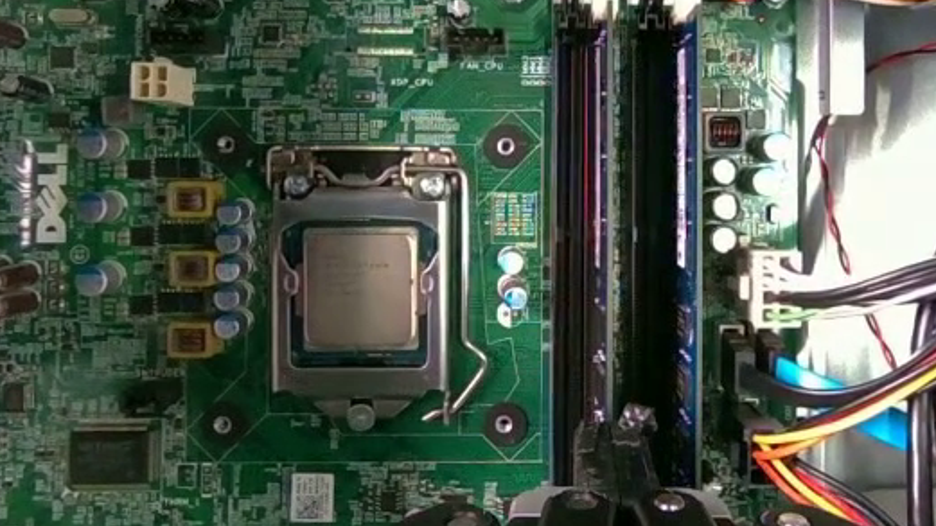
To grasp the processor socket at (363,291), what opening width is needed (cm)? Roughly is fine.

3 cm

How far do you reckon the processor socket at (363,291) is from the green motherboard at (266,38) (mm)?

73 mm

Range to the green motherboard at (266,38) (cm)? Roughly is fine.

19 cm

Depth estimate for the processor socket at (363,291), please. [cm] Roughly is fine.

19 cm

